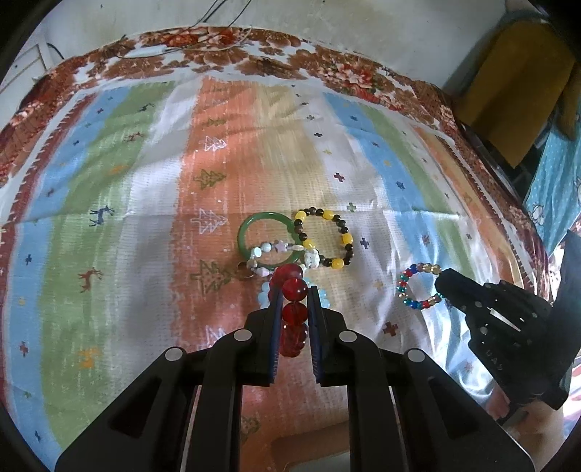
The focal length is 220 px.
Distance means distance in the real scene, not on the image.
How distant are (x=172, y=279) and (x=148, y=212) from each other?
89 mm

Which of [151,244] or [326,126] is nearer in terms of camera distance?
[151,244]

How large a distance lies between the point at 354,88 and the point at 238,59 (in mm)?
387

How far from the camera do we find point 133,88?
326mm

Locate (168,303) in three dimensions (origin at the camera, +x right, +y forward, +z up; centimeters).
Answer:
(-11.8, 17.9, -5.9)

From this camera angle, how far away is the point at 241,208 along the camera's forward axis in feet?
0.854

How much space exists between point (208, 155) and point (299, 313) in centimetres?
26.3

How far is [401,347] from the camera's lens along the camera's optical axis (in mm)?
223

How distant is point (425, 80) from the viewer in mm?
802

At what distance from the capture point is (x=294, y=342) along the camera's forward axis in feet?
0.398

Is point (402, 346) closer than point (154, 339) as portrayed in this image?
No

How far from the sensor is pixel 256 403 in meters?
0.160

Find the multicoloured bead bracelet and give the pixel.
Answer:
[417,286]

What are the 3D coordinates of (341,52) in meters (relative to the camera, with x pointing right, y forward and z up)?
(0.190, 0.659, 0.765)

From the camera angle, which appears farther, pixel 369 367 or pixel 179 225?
pixel 179 225

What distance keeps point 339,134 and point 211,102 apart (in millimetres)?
262

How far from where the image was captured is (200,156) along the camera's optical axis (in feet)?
0.917

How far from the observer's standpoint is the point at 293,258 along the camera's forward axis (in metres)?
0.244
